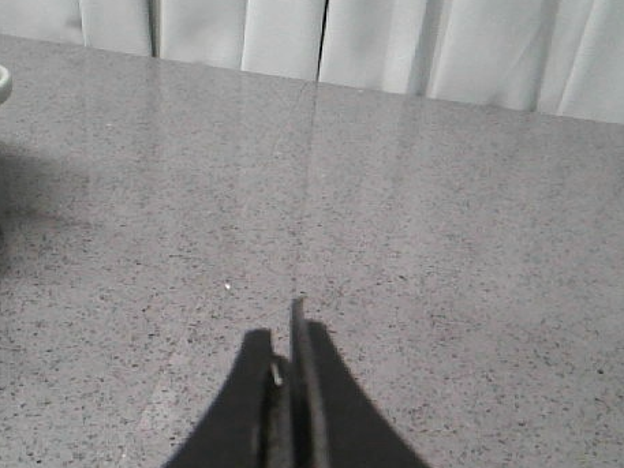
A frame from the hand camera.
[request] Okay, pixel (245,113) versus pixel (243,437): which one's closer to the camera?
[reply] pixel (243,437)
[request] Distance between pixel (587,139) and pixel (503,124) please
Answer in metres.
[reply] approximately 0.083 m
[request] depth from camera for pixel (587,139)
Answer in metres.
[reply] approximately 0.700 m
[request] Which is nearer to us in this shot, pixel (503,124) or pixel (312,168)?
[reply] pixel (312,168)
